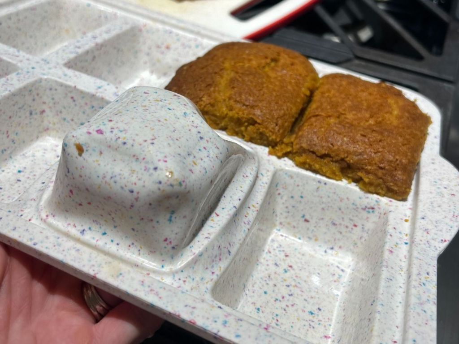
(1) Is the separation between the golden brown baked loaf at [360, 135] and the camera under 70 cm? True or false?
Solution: True
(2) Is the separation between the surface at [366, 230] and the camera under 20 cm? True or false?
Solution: False
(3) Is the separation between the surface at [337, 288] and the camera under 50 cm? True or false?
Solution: True
